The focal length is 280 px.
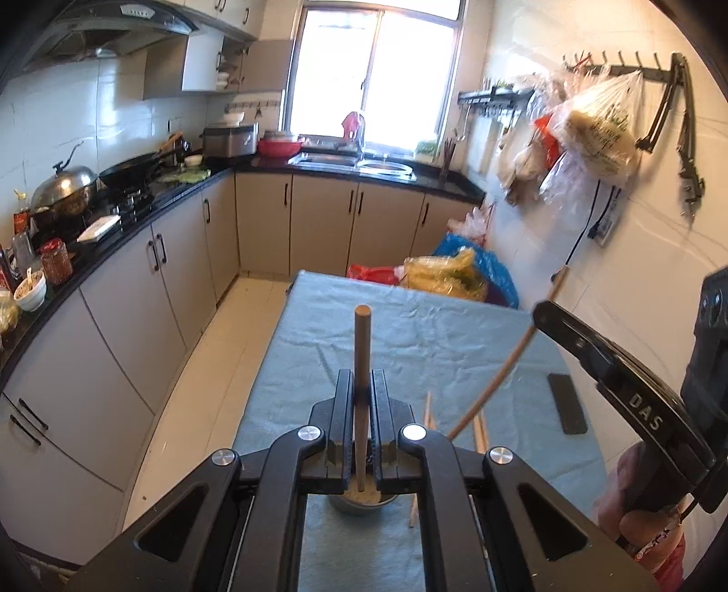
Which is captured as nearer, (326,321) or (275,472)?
(275,472)

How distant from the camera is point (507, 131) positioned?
103.0 centimetres

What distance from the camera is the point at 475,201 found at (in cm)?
142.1

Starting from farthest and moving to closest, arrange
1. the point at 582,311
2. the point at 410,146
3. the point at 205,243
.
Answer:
the point at 410,146, the point at 205,243, the point at 582,311

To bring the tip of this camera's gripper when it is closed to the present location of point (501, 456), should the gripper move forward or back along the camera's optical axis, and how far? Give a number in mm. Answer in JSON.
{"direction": "back", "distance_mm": 68}

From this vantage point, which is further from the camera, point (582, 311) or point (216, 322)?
point (216, 322)

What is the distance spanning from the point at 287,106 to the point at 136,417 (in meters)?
2.093

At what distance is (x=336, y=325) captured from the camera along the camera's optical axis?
56.5cm

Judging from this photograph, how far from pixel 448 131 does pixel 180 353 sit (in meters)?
2.108

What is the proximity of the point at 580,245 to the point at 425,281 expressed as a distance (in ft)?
1.870

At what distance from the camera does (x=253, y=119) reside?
1598mm

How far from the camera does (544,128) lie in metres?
0.639

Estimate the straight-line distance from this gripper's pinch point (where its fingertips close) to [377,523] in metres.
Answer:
0.293

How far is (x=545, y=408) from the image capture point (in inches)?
18.13

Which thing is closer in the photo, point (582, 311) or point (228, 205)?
point (582, 311)

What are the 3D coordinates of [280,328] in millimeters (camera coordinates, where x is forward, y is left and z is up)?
(530, 159, -47)

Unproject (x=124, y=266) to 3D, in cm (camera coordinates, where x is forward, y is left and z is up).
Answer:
(66.6, 77.7, 12.4)

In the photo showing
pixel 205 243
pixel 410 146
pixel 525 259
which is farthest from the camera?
pixel 410 146

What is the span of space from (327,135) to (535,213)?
158.0 cm

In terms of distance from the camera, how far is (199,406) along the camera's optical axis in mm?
1034

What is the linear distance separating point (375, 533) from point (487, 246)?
1.375 metres

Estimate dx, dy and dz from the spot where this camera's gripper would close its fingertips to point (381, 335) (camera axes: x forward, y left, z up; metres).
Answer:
(0.432, -0.039, -0.028)

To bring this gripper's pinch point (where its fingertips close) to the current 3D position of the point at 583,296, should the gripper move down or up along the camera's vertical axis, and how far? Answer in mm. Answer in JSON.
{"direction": "up", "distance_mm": 59}

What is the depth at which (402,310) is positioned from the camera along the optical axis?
63.6 centimetres

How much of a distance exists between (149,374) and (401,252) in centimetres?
147.4

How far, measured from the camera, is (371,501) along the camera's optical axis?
23.3 centimetres

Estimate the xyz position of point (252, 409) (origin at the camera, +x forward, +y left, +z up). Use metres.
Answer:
(0.384, 0.168, -0.161)
